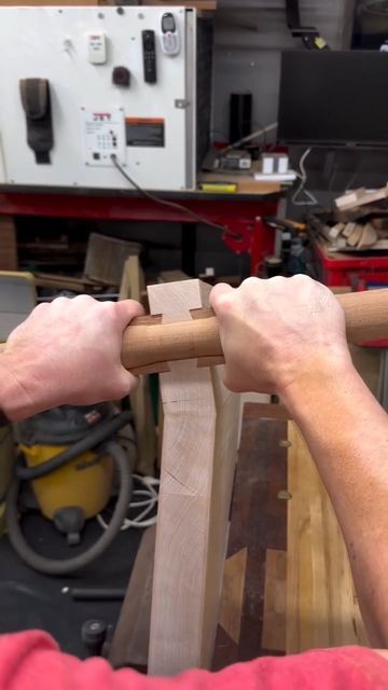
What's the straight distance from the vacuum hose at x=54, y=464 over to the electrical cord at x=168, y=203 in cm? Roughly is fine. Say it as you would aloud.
one hundred centimetres
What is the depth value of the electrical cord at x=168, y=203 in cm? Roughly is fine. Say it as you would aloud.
three hundred eight centimetres
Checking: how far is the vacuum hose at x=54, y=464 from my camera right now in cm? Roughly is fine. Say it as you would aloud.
three hundred one centimetres
